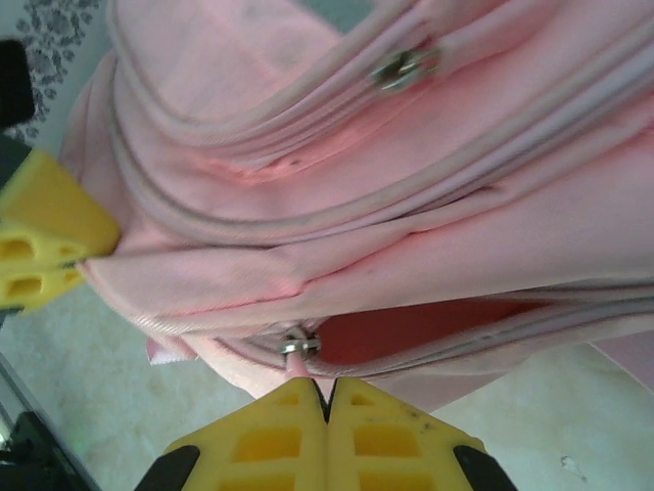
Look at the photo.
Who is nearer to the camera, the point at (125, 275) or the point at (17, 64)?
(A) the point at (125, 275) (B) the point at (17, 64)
A

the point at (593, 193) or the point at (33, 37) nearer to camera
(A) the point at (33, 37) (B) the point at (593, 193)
B

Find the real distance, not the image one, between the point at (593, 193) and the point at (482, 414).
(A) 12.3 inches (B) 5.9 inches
B

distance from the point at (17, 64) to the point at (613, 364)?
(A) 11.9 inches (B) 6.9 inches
A

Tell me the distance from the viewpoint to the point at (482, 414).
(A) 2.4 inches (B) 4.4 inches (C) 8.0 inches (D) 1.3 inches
C

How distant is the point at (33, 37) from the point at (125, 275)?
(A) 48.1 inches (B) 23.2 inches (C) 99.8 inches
B

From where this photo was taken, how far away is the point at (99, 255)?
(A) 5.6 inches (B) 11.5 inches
A

